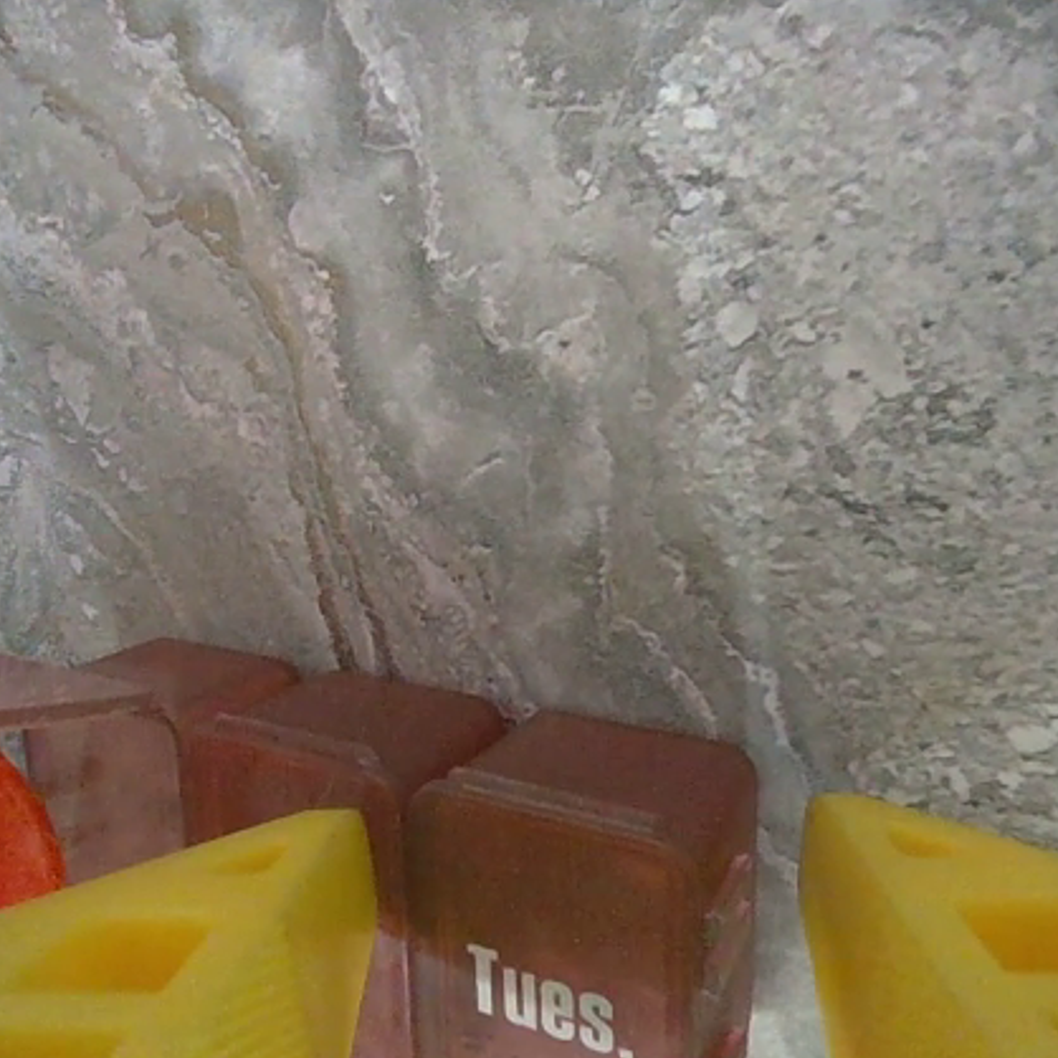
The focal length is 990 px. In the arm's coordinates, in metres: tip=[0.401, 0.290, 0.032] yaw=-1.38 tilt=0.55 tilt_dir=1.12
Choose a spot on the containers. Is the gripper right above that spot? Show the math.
Containers: at (573, 882)
Going straight down, the gripper lands at: (586, 848)
Offset right in the image ~ 0.002 m
Offset up in the image ~ 0.002 m
Image right, in the arm's axes = (cos(yaw), sin(yaw)) = (cos(-1.38), sin(-1.38)) = (0.190, -0.982)
Image up, in the arm's axes = (-sin(yaw), cos(yaw)) = (0.982, 0.190)
Move = offset right * image right + offset up * image up = 0.002 * (0.190, -0.982) + 0.002 * (0.982, 0.190) = (0.002, -0.002) m
Goal = tip + move = (0.401, 0.290) + (0.002, -0.002) = (0.403, 0.288) m
Distance to move = sqrt(0.002**2 + (-0.002)**2) = 0.003 m
Lined up (within 0.02 m)? 0.003 < 0.02, so yes
